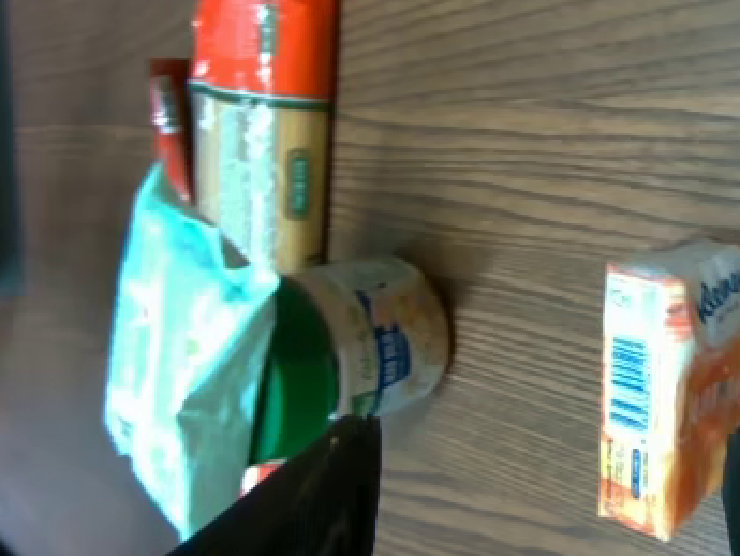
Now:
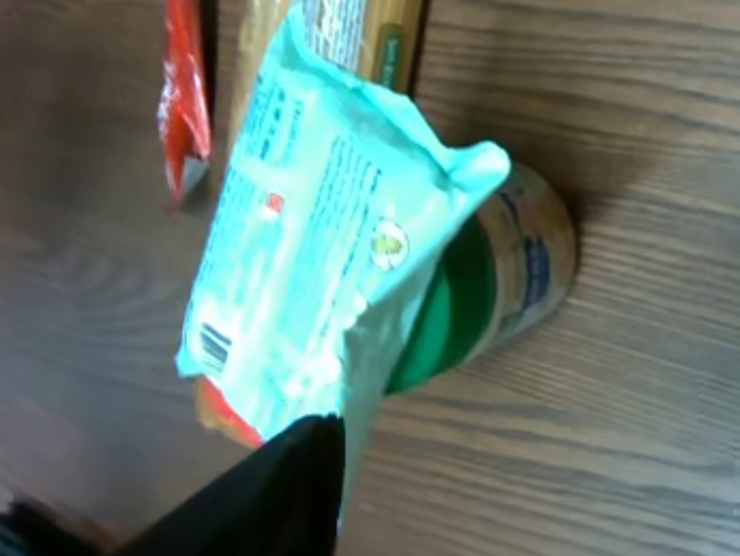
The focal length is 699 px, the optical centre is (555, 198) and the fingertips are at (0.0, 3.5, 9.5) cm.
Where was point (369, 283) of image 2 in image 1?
[189, 377]
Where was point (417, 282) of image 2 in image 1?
[239, 373]
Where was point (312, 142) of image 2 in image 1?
[157, 267]
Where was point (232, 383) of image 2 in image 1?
[139, 459]
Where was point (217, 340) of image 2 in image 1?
[124, 424]
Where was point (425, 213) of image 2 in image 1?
[216, 321]
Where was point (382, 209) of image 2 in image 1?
[193, 319]
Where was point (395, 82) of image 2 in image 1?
[308, 196]
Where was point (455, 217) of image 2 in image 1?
[237, 323]
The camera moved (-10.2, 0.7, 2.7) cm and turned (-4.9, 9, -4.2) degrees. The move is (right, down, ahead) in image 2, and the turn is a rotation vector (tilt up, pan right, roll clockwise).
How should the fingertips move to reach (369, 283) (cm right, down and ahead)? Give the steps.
In image 1: (189, 377)
Lens distortion: small
With the camera's turn undone = (189, 377) rotated by (4.9, -9, 4.2) degrees = (32, 296)
Disparity in x = 32 − 369 = -337 px
Pixels from centre = 32 − 555 = -523 px
Depth = (focal length × move right − pixels from centre × move ahead) / disparity = (699 × (-10.2) − (-523) × 2.7) / (-337) = (-7129.8 − (-1412.1)) / (-337) = -5717.7 / (-337) = 17.0 cm
Right of the camera = (x − centre x) × depth / focal length = (369 − 555) × 17.0 / 699 = -4.5 cm
Down from the camera = (y − centre y) × depth / focal length = (283 − 198) × 17.0 / 699 = 2.1 cm
From the fingertips = (right, down, depth) − fingertips = (-4.5, 2.1, 17.0) − (0.0, 3.5, 9.5) = (-4.5, -1.4, 7.5) cm
Would the fingertips close on that exact spot? no
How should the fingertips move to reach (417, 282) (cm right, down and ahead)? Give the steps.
In image 1: (239, 373)
Lens distortion: small
With the camera's turn undone = (239, 373) rotated by (4.9, -9, 4.2) degrees = (91, 294)
Disparity in x = 91 − 417 = -326 px
Pixels from centre = 91 − 555 = -464 px
Depth = (focal length × move right − pixels from centre × move ahead) / disparity = (699 × (-10.2) − (-464) × 2.7) / (-326) = (-7129.8 − (-1252.8)) / (-326) = -5877 / (-326) = 18.0 cm
Right of the camera = (x − centre x) × depth / focal length = (417 − 555) × 18.0 / 699 = -3.6 cm
Down from the camera = (y − centre y) × depth / focal length = (282 − 198) × 18.0 / 699 = 2.2 cm
From the fingertips = (right, down, depth) − fingertips = (-3.6, 2.2, 18.0) − (0.0, 3.5, 9.5) = (-3.6, -1.3, 8.5) cm
Would the fingertips close on that exact spot? no
